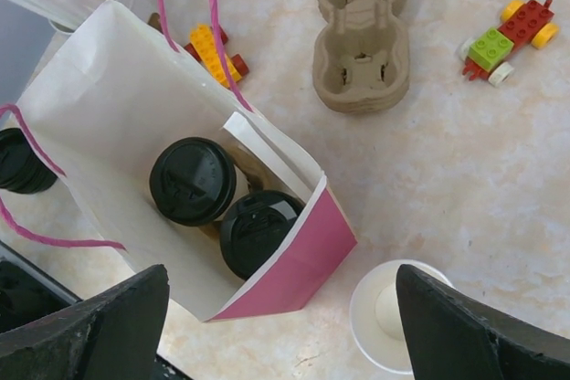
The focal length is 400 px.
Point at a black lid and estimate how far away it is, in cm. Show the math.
Position in the image: (261, 216)
Endpoints: (228, 265), (278, 191)
Size in the image = sqrt((278 - 228)^2 + (265 - 191)^2) = 89 px
Real size: about 8.2 cm
Distance = focal length * real size / size in the image = 400 * 8.2 / 89 = 36.9 cm
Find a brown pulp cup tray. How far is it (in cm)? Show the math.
Position in the image: (361, 47)
Endpoints: (314, 54), (408, 54)
Size in the image = 408 - 314 = 94 px
Real size: about 10.4 cm
Distance = focal length * real size / size in the image = 400 * 10.4 / 94 = 44.3 cm
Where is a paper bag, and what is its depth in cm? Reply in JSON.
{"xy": [123, 96], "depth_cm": 33.4}
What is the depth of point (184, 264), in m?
0.305
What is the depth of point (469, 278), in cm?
43.5
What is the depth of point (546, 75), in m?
0.452
